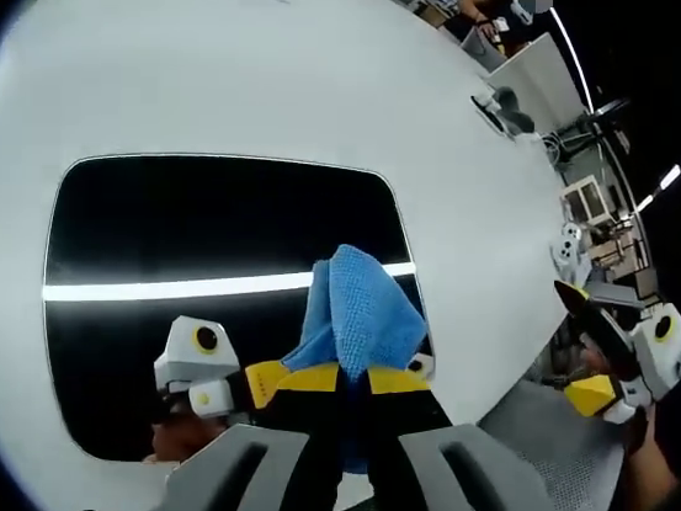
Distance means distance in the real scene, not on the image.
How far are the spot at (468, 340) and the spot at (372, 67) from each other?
Approximately 343 mm.
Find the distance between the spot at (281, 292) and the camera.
138 mm.
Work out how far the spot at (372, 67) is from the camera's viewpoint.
About 280 mm.
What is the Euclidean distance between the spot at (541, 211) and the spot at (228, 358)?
roughly 649 mm
